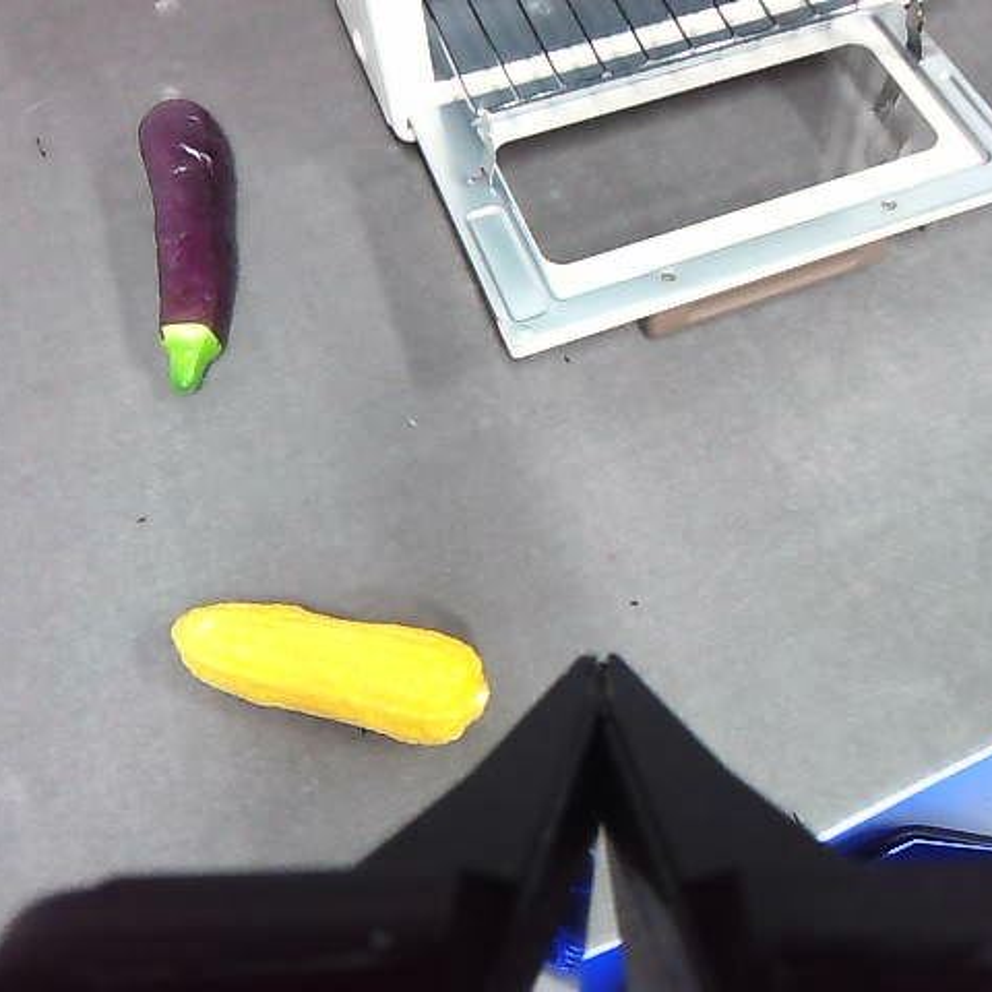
1. At a 10 centimetres opening, is the eggplant narrow enough for the gripper fingers?
Yes
2. Looking through the camera, how would the eggplant at pixel x=191, y=226 have to move, left/right, up/down and forward/back, to end up at the yellow corn cob at pixel x=333, y=670?
Right 10.0 centimetres; down 20.7 centimetres; back 10.0 centimetres
